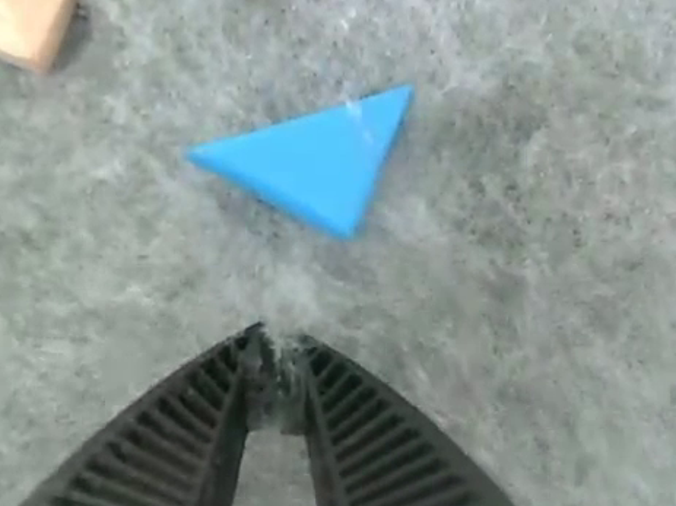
### The light blue triangle near [313, 158] closer than 20 centimetres to the lens? Return a boolean.
true

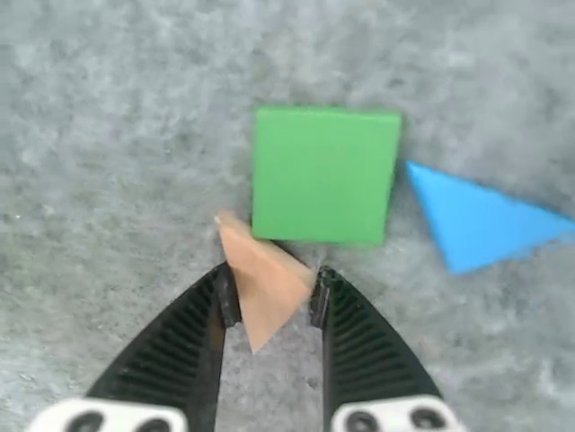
### The green square near [325, 176] closer than 20 centimetres to the lens? Return a boolean.
true

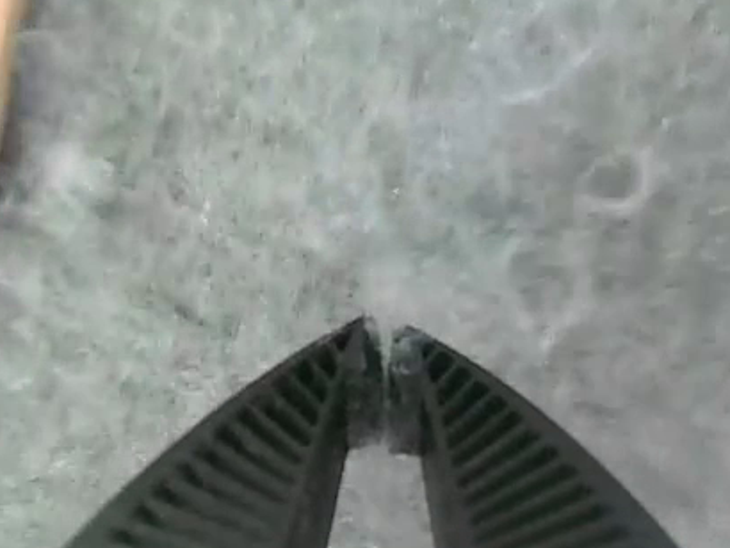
### The point at [721, 315] closer than 40 centimetres to the lens? Return a boolean.
true

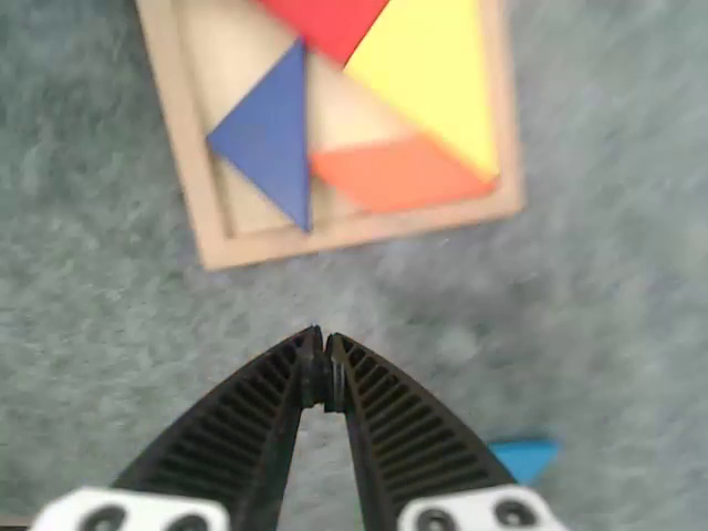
### The wooden tray near [183, 145] closer than 29 centimetres to the lens? Return a boolean.
true

